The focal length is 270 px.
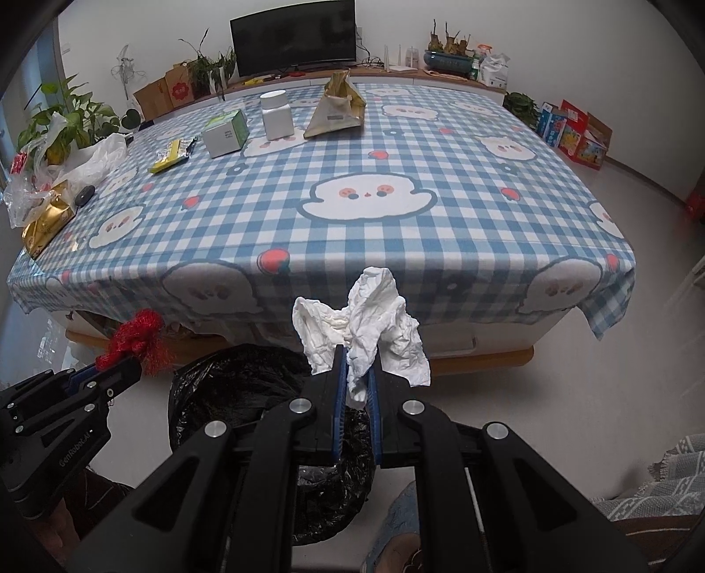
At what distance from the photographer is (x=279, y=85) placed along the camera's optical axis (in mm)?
1181

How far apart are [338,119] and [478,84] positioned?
1.464m

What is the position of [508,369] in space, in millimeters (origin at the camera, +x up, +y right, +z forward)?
(-210, 380, 599)

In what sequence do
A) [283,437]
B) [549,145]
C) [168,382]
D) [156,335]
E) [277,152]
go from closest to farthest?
[283,437], [156,335], [277,152], [168,382], [549,145]

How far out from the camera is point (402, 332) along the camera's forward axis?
0.405ft

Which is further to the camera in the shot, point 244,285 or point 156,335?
point 244,285

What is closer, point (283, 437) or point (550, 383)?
point (283, 437)

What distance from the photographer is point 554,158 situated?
13.19 inches

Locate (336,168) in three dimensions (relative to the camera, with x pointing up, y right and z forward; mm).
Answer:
(131, -25, 279)

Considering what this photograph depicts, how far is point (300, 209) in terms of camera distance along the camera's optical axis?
9.35 inches

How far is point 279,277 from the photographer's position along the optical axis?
20.9cm

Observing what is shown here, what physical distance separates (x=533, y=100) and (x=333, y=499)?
92.43 inches

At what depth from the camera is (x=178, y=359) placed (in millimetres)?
460

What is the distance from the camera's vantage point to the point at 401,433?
66 mm

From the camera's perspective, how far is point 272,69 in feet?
3.926

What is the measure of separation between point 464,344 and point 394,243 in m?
0.257

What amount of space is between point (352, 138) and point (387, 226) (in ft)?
0.613

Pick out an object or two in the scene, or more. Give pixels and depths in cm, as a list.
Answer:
- green-and-white carton (224, 132): 29.5 cm
- gold foil pouch (336, 108): 28.7 cm
- crumpled white paper tissue (365, 318): 11.5 cm
- white plastic bottle (276, 115): 30.8 cm
